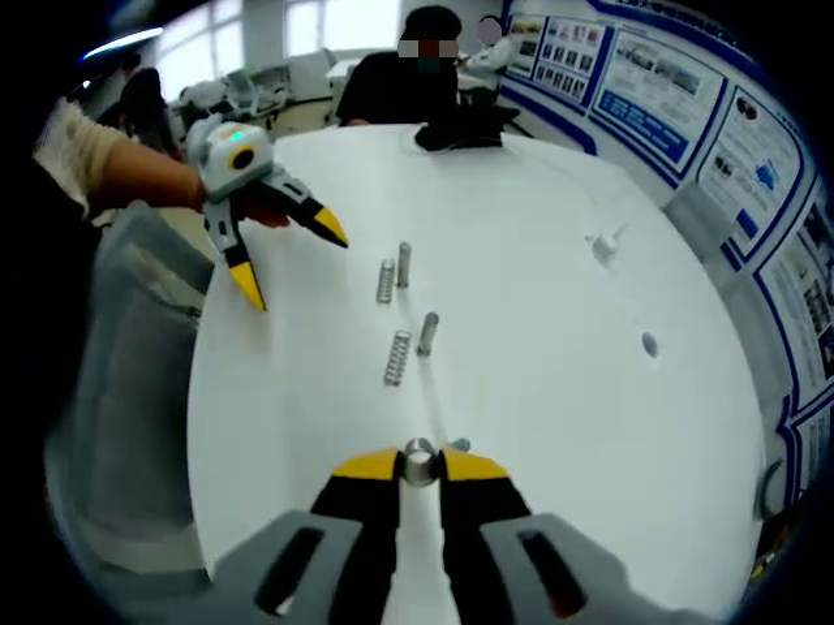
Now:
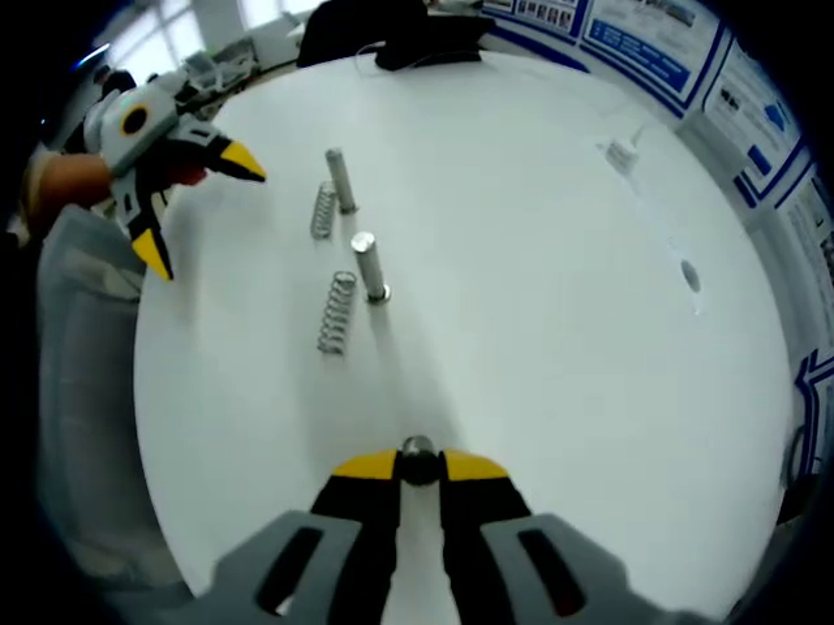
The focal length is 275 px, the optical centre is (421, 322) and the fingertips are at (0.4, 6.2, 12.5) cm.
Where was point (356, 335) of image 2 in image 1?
[409, 375]
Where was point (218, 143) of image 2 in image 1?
[311, 205]
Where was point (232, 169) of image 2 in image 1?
[320, 230]
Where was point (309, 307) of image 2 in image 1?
[376, 353]
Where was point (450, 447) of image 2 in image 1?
[450, 449]
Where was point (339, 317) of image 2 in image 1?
[401, 362]
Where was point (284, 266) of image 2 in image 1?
[355, 318]
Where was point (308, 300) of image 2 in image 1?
[374, 348]
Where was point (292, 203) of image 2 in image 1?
[357, 268]
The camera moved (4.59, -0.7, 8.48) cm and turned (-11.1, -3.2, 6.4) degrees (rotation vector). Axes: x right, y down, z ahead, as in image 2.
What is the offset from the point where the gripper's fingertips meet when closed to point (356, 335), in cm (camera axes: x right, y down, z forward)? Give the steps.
Match in image 1: (409, 375)
Lens distortion: small
With the camera's turn undone = (409, 375) rotated by (11.1, 3.2, -6.4) degrees = (427, 321)
Parallax in x = 427 - 356 = 71 px
Pixels from centre = 427 - 421 = 6 px
Depth = (focal length × move right - pixels from centre × move ahead) / parallax = (275 × 4.59 - 6 × 8.48) / 71 = (1262.25 - 50.88) / 71 = 1211.37 / 71 = 17.1 cm
Right of the camera = (x - centre x) × depth / focal length = (356 - 421) × 17.1 / 275 = -4.0 cm
Down from the camera = (y - centre y) × depth / focal length = (335 - 322) × 17.1 / 275 = 0.8 cm
From the fingertips = (right, down, depth) - fingertips = (-4.0, 0.8, 17.1) - (0.4, 6.2, 12.5) = (-4.4, -5.4, 4.6) cm
Would closing now pinch that exact spot? no
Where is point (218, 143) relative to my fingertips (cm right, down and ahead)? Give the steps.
Match in image 1: (311, 205)
Lens distortion: too large to triangulate
Depth ≈ 13.5 cm
Right of the camera ≈ -15.9 cm
Down from the camera ≈ -14.0 cm
From the fingertips = (right, down, depth) - fingertips = (-15.9, -14.0, 13.5) - (0.4, 6.2, 12.5) = (-16.3, -20.2, 1.0) cm
Would closing now pinch that exact spot? no
